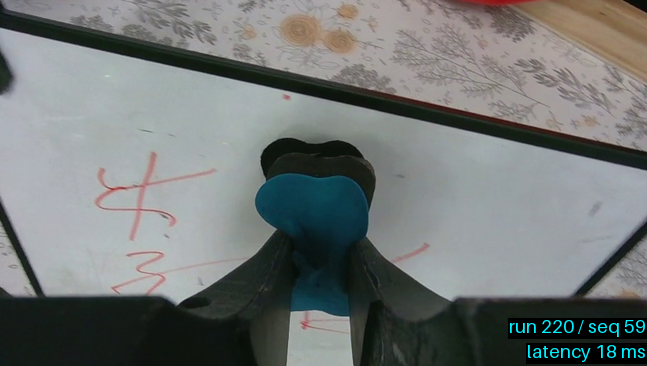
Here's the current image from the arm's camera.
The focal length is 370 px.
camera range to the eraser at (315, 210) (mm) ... 117
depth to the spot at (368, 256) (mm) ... 108
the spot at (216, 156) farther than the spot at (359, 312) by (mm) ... 54
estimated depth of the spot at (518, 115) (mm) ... 364
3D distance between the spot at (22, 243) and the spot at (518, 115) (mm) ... 407
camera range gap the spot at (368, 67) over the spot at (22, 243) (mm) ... 162
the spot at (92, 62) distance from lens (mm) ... 137
